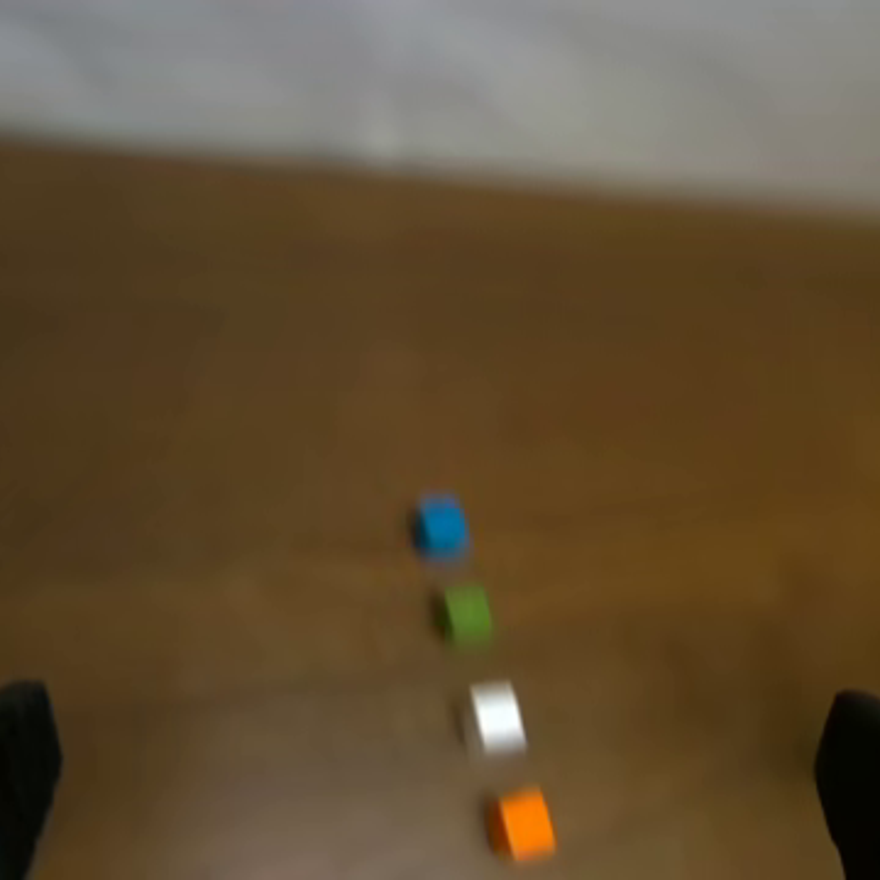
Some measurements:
Cutting away the image from the bottom up, is the orange cube at x=519, y=817 gone before the green cube at x=463, y=600?
[A] yes
[B] no
-> [A]
Counting pixel rows from the top of the image, which of the white cube at x=497, y=734 or the green cube at x=463, y=600 has the lower row index?
[A] the white cube
[B] the green cube
-> [B]
